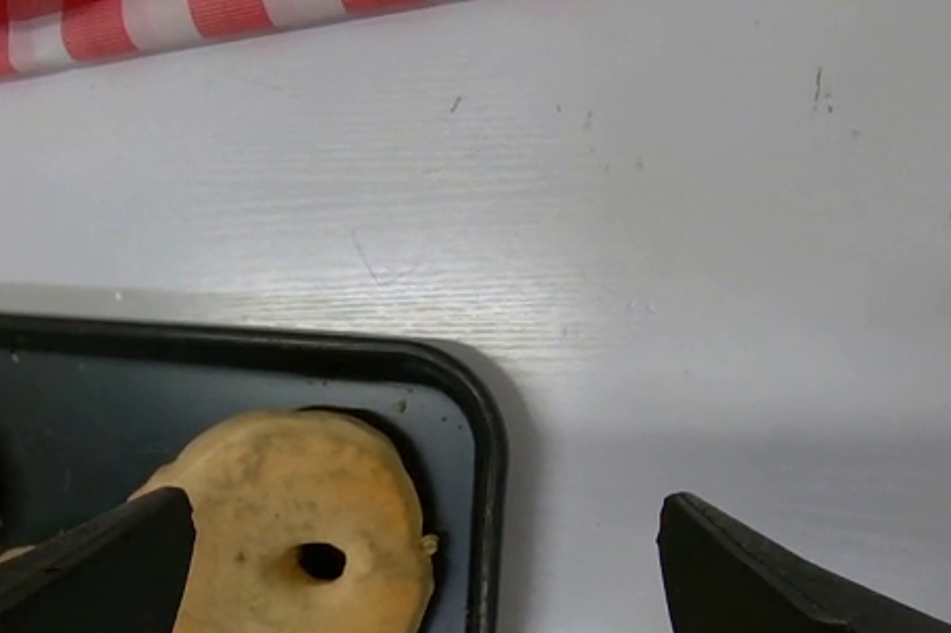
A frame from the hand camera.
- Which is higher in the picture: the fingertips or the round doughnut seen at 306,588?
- The fingertips
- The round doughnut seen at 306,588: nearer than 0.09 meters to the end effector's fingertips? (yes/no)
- No
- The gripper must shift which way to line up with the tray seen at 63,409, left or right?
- Left
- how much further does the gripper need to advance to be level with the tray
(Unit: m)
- Around 0.133 meters
